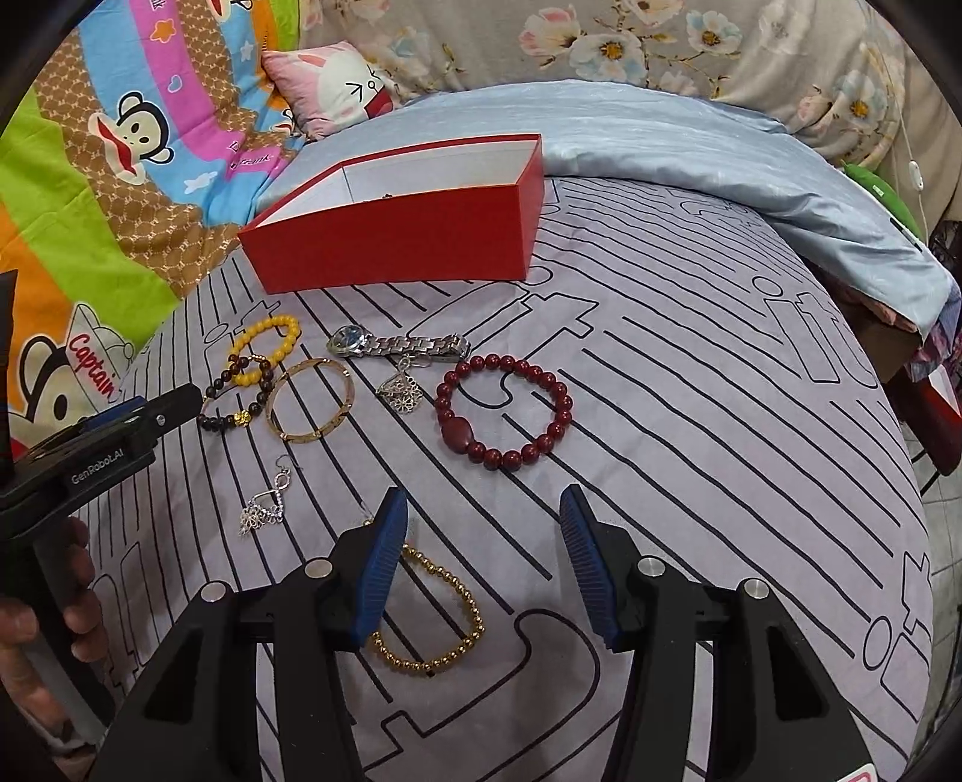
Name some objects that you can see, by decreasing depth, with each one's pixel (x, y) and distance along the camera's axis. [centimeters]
- black bead bracelet: [237, 364], 21.2 cm
- silver wristwatch: [351, 340], 20.8 cm
- yellow bead bracelet: [252, 377], 20.8 cm
- red box: [468, 208], 19.5 cm
- silver earring: [401, 391], 18.4 cm
- dark red bead bracelet: [457, 433], 16.1 cm
- silver earring: [254, 515], 14.9 cm
- gold bangle: [468, 642], 11.1 cm

